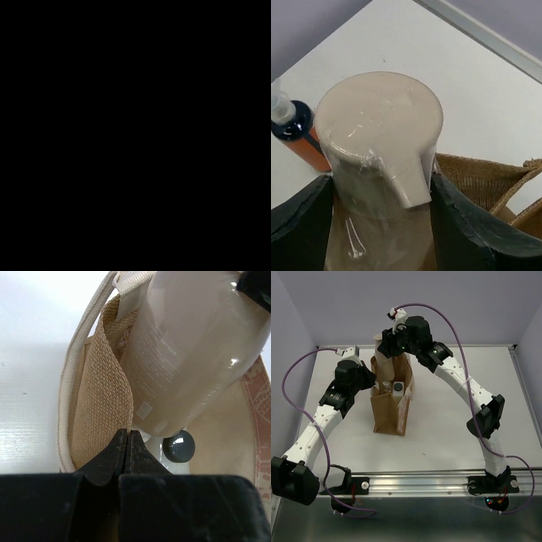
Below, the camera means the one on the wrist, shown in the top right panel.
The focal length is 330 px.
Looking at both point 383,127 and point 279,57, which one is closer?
point 383,127

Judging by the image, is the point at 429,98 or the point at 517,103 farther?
the point at 517,103

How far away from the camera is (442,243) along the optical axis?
0.355 ft

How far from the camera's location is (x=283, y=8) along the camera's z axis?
0.560 metres

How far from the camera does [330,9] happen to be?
0.630 m

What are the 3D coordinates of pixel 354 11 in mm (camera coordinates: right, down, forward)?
(-106, -252, 660)

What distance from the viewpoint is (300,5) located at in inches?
22.83

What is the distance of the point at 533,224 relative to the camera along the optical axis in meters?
0.210

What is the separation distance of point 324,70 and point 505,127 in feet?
1.075

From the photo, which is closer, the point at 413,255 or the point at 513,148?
the point at 413,255

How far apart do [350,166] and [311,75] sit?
0.513 meters

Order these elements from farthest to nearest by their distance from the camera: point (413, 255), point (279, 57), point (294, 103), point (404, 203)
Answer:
point (279, 57), point (294, 103), point (413, 255), point (404, 203)

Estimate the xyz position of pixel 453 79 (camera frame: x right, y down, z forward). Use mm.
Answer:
(78, -92, 547)

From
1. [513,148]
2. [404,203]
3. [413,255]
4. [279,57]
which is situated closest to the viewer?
[404,203]

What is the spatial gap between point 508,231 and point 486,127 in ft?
1.418

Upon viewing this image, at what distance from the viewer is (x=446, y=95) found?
535 mm

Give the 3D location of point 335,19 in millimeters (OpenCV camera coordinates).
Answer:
(-142, -231, 647)

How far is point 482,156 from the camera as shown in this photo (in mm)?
484

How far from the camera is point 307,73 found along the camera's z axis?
1.947 feet

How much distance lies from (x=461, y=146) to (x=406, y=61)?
18.6 centimetres

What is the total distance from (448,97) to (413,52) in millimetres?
111

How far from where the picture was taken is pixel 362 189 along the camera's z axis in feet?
0.398

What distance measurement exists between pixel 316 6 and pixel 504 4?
0.335m
